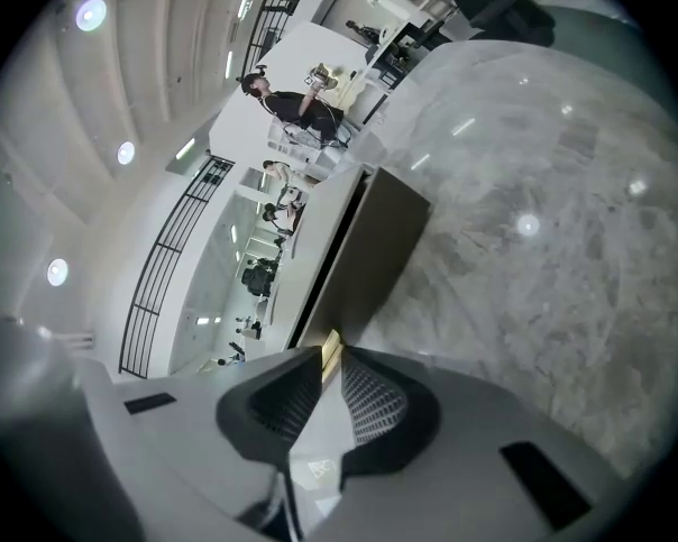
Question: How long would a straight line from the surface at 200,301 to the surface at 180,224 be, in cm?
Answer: ~204.2 centimeters

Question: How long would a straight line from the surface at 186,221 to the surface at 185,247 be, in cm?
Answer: ~80.6 centimeters

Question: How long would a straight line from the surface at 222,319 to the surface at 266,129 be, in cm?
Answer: ~588.7 centimeters

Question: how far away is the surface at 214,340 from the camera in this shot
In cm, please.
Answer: I'd say 482.7 centimeters.

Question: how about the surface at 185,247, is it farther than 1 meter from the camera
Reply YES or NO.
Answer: YES.

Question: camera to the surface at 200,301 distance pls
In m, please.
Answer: Approximately 3.747 meters.

